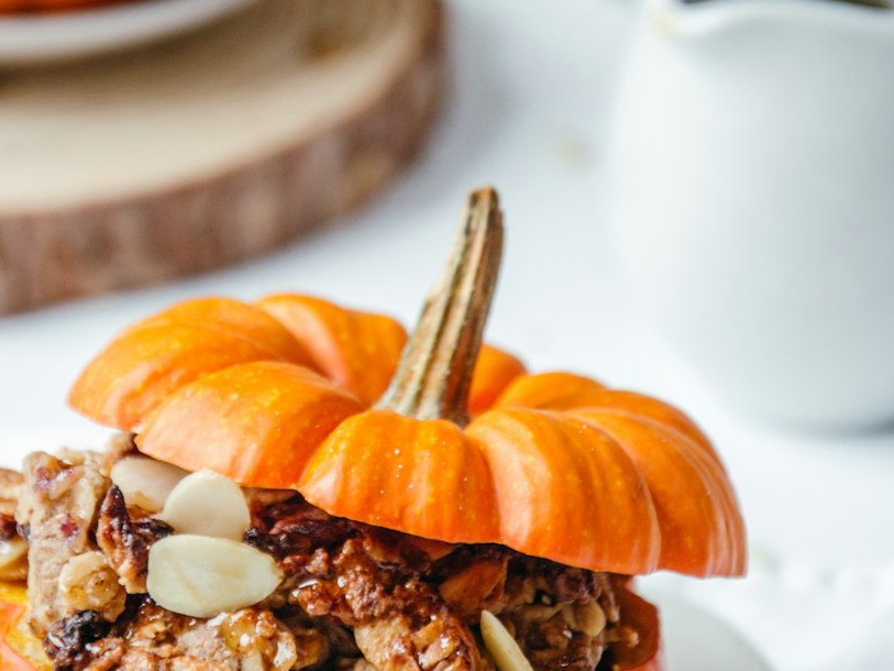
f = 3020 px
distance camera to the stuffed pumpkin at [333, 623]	35.8 centimetres
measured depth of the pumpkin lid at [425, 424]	35.8 centimetres
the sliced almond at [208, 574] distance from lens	35.1 centimetres
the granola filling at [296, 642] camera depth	35.3 centimetres
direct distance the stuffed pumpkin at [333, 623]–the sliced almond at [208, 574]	1.7 centimetres
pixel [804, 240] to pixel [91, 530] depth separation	11.8 centimetres
